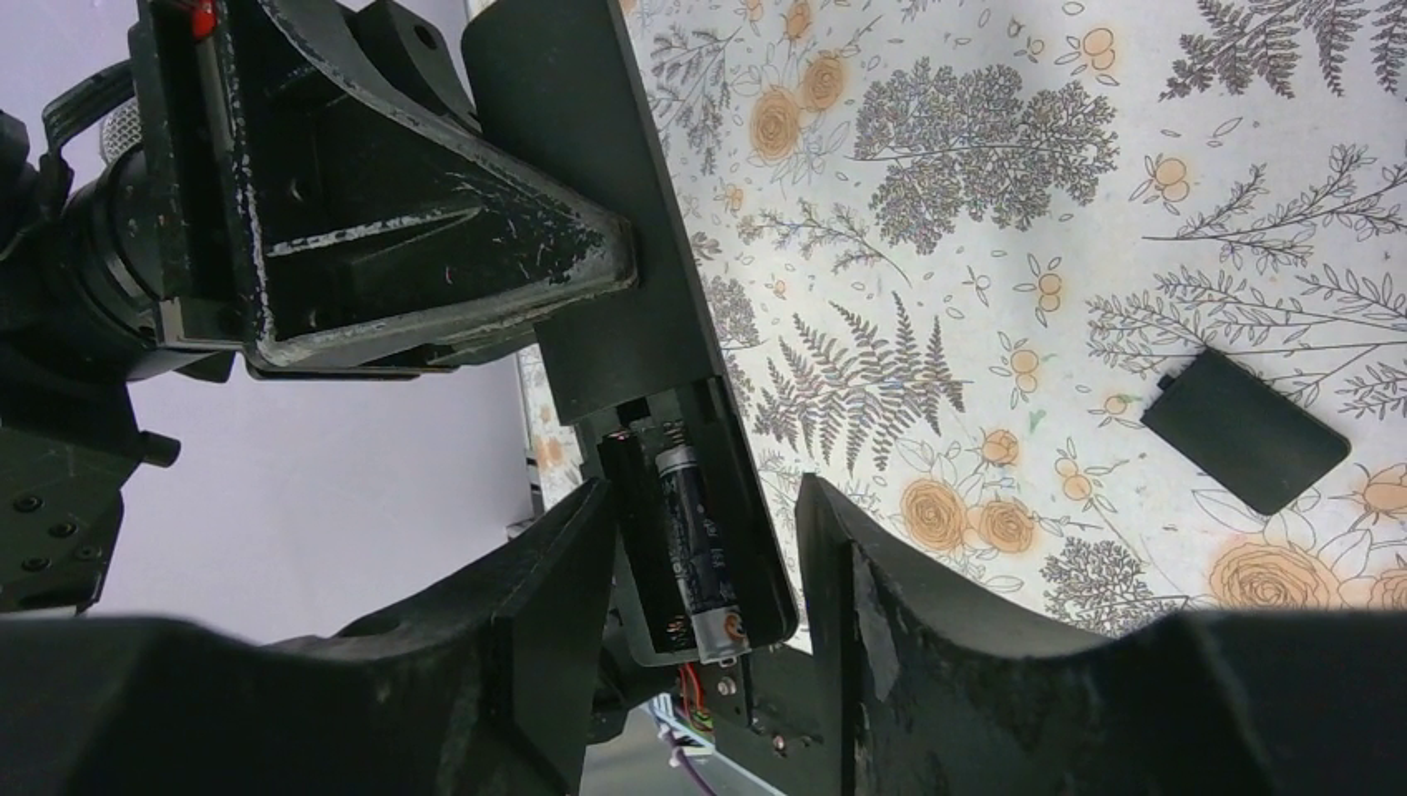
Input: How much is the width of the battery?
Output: Approximately 1 centimeter
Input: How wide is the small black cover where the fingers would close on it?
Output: Approximately 4 centimeters
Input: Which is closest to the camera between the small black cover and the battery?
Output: The battery
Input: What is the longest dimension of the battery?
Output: Approximately 4 centimeters
